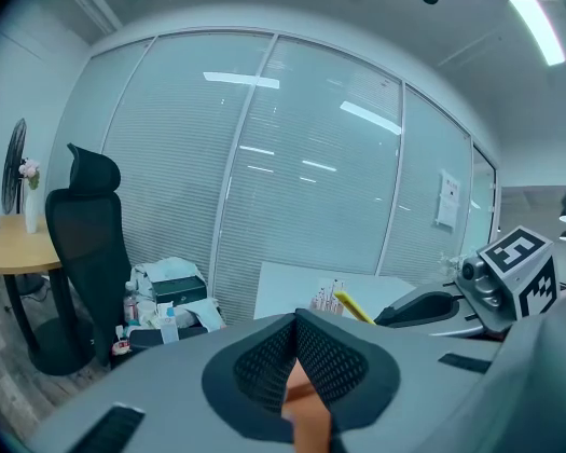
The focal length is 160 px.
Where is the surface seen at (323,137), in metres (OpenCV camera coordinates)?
(0.244, -0.551, 0.911)

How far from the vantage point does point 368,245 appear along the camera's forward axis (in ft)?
3.261

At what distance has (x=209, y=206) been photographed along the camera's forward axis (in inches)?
36.04

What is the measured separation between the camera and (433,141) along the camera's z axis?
3.184 ft

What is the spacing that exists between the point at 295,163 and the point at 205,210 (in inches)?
23.47

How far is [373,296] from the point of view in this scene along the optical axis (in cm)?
67.5

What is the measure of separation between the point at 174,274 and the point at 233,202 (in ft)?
1.688

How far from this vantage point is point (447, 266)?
1.418ft

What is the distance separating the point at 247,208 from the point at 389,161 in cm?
100.4

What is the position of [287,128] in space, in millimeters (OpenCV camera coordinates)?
(18, -586, 894)

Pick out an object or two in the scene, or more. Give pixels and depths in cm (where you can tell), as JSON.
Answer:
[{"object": "orange box", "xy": [307, 411]}, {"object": "knife", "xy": [350, 306], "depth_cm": 14.5}]

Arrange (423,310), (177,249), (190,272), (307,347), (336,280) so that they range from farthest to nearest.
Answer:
(177,249) → (190,272) → (336,280) → (423,310) → (307,347)

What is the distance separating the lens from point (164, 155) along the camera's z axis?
0.861m

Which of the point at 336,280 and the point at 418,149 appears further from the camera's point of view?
the point at 418,149

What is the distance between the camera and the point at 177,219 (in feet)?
2.979

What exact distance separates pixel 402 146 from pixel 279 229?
3.545 ft

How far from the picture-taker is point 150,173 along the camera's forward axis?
86.4 cm

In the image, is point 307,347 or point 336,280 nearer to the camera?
point 307,347
